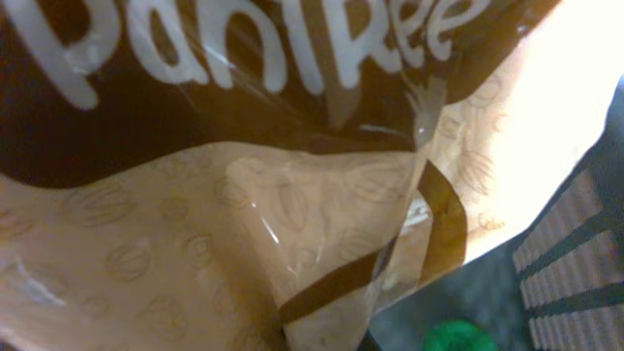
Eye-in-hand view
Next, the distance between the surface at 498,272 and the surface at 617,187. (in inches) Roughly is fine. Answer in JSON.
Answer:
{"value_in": 9}
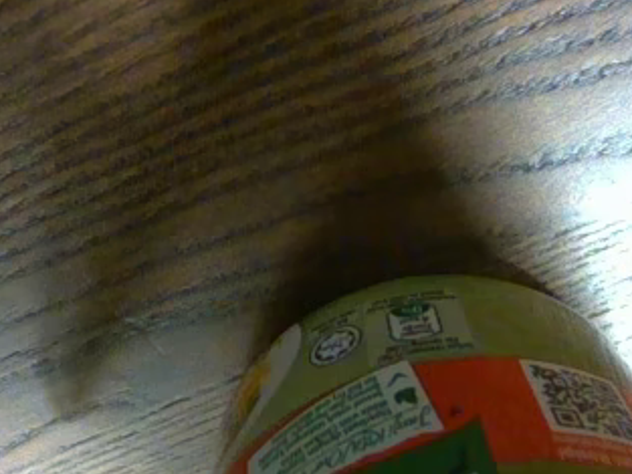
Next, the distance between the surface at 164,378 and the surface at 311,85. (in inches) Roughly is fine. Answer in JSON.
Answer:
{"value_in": 2}
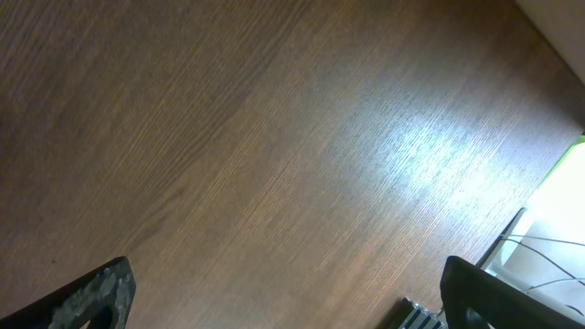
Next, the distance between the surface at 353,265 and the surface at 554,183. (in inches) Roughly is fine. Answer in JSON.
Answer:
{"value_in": 12}
